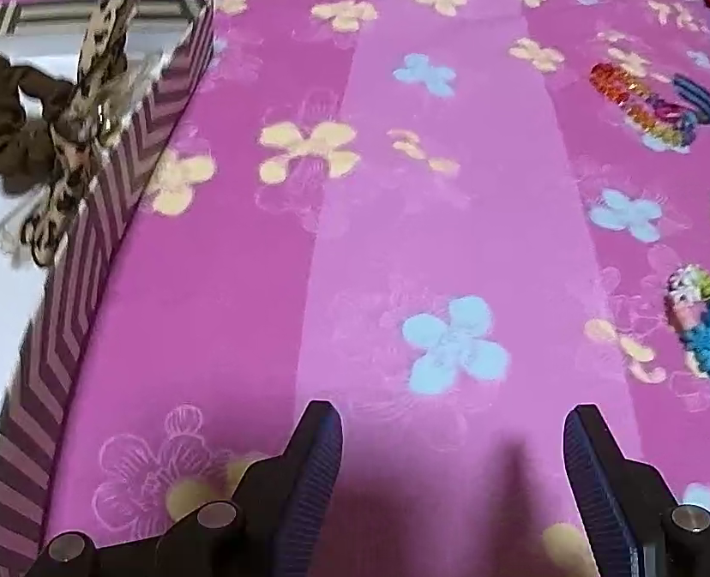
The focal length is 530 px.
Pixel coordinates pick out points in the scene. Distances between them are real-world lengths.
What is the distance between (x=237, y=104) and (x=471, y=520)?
203 millimetres

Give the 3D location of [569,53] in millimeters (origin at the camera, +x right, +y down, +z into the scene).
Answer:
(145, -167, 322)

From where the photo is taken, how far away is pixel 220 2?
303 millimetres

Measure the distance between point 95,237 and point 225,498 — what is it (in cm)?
8.9

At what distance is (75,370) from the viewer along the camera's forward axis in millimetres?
153

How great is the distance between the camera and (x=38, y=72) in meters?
0.189

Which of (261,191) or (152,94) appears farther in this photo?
(261,191)

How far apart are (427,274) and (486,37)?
211 mm

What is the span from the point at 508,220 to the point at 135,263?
0.148 m

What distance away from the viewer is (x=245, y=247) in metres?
0.188

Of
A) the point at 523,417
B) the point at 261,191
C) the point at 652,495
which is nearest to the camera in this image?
the point at 652,495

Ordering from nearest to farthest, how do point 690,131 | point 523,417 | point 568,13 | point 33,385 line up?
point 33,385
point 523,417
point 690,131
point 568,13

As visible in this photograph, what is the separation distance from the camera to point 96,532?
125 millimetres

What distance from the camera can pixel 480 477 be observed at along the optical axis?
147mm

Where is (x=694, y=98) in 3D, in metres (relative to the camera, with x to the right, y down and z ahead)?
(0.221, -0.130, 0.282)

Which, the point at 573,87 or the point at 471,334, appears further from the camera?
the point at 573,87

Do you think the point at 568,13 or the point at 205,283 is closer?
the point at 205,283

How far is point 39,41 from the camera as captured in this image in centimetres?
24.0

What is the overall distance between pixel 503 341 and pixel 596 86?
0.218 meters

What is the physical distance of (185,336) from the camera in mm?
165

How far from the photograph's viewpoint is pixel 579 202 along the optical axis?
8.87 inches

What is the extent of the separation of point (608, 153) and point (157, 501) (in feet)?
0.864

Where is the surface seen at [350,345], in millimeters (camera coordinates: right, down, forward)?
(-2, 18, 170)
